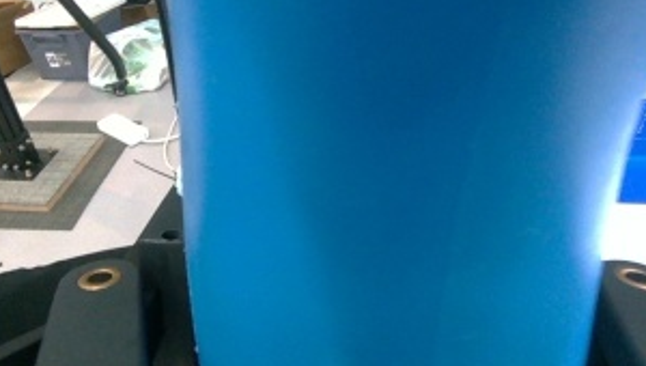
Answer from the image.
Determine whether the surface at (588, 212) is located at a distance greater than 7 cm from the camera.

no

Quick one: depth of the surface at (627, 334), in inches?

I'd say 2.6 in.

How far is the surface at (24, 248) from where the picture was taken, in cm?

I'd say 126.6 cm.

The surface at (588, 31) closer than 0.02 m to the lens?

no

